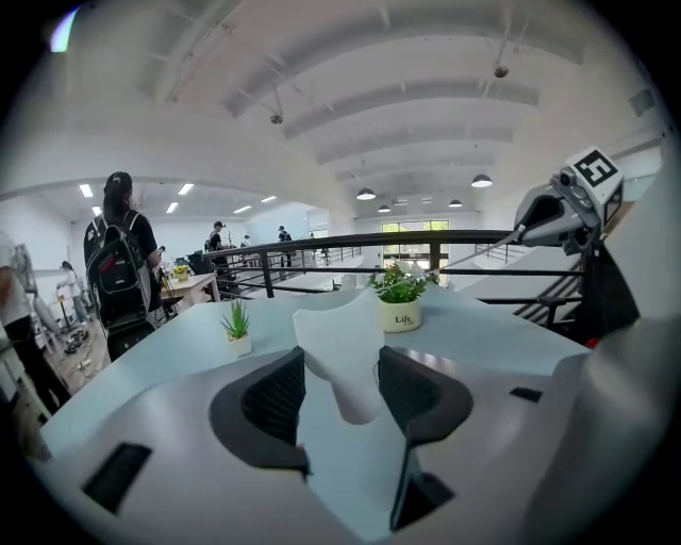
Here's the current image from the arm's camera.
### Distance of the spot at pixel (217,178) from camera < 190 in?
Yes

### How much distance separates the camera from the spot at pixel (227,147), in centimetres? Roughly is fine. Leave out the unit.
200

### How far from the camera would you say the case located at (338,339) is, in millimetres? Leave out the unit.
100

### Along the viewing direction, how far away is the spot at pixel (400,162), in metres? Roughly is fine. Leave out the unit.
4.02

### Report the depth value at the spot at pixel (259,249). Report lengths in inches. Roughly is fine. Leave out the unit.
55

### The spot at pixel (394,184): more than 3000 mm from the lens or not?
Yes

